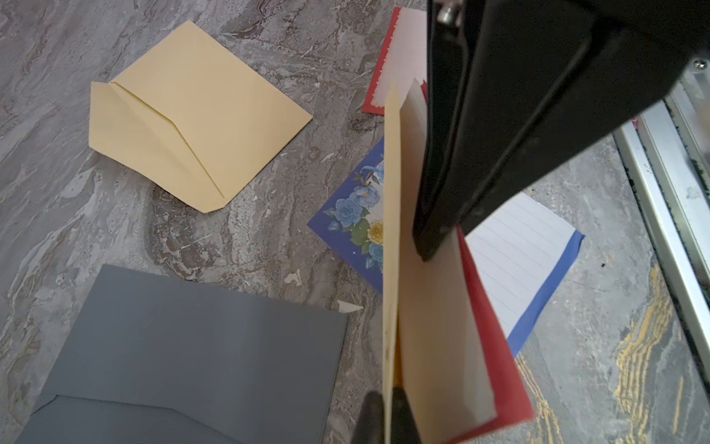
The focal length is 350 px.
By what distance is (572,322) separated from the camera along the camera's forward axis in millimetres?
226

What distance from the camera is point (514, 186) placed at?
0.297 ft

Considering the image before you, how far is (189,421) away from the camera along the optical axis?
10.31 inches

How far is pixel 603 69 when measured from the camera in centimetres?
6.4

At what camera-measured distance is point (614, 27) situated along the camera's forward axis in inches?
2.36

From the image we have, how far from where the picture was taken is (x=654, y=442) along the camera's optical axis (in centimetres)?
19.6

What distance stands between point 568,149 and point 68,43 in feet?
1.846

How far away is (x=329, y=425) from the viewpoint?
241 mm

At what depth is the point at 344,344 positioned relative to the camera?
25.6cm

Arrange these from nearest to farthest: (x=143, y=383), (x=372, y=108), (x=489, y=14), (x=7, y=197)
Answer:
(x=489, y=14) < (x=143, y=383) < (x=372, y=108) < (x=7, y=197)

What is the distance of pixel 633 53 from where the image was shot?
61 millimetres

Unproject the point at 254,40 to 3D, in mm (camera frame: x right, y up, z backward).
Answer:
(-105, 181, -384)

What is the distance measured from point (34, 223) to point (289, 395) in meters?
0.289

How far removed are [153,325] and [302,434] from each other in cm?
14.1

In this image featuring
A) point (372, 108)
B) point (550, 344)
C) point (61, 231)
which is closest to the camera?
point (550, 344)

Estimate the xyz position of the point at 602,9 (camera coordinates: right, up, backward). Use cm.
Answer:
(4.4, 3.5, -5.7)

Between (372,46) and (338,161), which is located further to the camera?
(372,46)

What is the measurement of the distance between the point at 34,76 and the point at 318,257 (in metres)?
0.409

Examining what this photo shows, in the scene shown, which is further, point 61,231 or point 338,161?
point 61,231

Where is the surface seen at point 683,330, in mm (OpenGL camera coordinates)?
(216, -67, -215)

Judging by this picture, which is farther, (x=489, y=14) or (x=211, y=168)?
(x=211, y=168)

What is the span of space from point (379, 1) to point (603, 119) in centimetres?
35.8

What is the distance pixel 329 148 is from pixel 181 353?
18.6 centimetres
